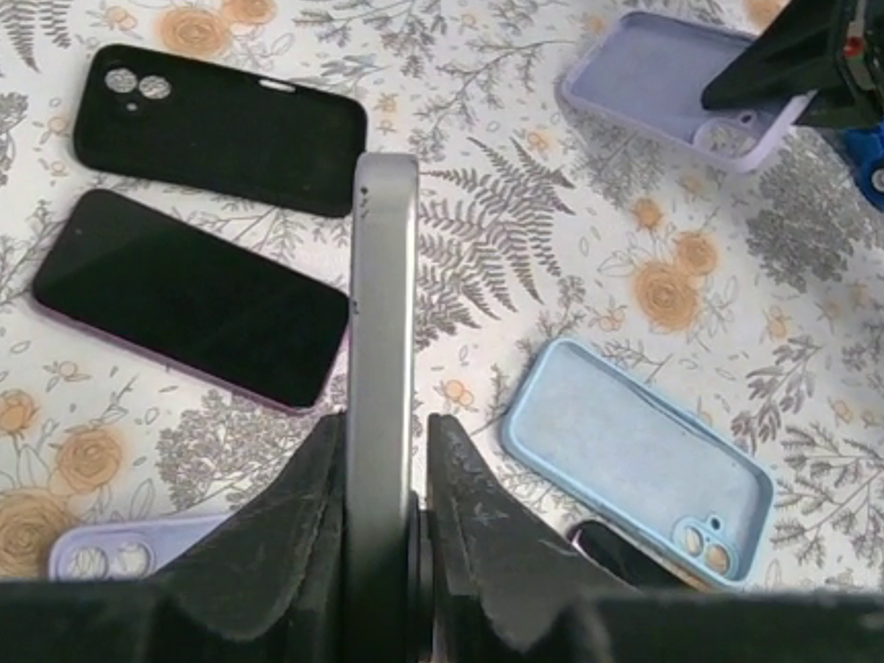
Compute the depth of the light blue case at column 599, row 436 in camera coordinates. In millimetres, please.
473 mm.
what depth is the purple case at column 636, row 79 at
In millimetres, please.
539 mm.
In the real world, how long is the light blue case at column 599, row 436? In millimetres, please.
155 mm.
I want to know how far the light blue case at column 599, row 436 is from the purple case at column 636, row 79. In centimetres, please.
22 cm.
